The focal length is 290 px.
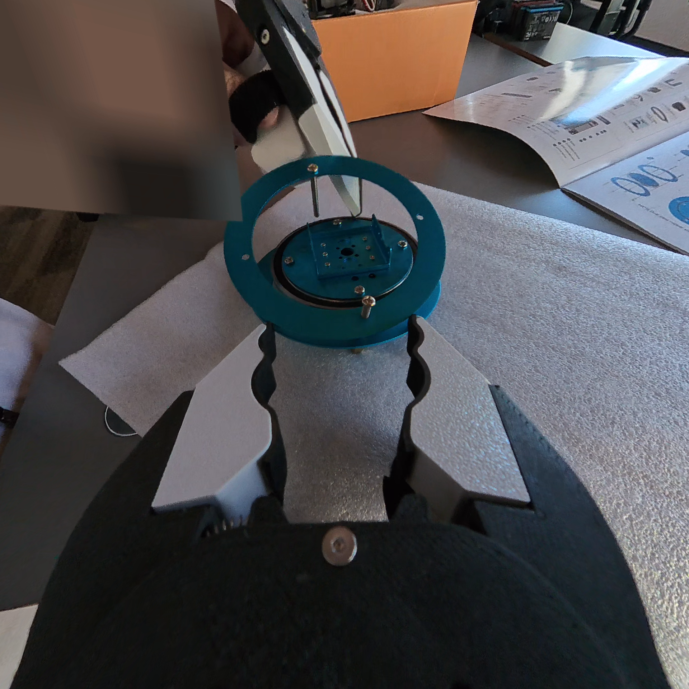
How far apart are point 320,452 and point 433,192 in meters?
0.234

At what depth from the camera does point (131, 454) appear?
70 mm

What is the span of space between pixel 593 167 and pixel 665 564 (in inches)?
12.03

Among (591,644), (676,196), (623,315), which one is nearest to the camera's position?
(591,644)

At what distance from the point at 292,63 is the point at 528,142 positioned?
228 mm

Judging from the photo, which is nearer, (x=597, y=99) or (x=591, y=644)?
(x=591, y=644)

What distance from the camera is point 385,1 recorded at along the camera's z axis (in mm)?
385

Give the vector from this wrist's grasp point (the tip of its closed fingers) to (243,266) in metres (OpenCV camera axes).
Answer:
(-0.053, -0.029, 0.003)

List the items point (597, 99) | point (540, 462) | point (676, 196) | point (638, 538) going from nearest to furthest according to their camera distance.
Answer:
point (540, 462), point (638, 538), point (676, 196), point (597, 99)

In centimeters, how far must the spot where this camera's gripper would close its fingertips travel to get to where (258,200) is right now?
9.1

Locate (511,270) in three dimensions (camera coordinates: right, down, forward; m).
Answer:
(0.112, -0.050, 0.194)

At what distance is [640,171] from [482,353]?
0.841 ft

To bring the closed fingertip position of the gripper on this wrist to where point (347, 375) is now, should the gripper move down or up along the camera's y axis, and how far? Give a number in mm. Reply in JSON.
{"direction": "down", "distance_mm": 30}

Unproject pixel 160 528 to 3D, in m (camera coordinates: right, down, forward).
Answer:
(-0.036, 0.036, 0.056)

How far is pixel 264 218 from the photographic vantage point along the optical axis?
0.242 meters

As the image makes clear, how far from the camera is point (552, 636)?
41 millimetres

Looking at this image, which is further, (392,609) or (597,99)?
(597,99)

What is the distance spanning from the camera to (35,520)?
127mm

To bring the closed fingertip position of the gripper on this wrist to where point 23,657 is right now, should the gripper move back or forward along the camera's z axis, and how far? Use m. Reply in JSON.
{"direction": "back", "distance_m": 0.111}

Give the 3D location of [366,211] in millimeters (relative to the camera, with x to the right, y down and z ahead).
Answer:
(18, -109, 238)

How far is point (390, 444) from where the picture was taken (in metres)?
0.136

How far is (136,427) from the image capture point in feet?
0.475

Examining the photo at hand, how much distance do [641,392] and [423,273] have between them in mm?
122

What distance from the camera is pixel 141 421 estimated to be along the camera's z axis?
147 millimetres

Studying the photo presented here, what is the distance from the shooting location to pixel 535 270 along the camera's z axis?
193mm

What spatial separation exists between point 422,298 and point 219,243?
166 millimetres

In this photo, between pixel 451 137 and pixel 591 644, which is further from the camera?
pixel 451 137
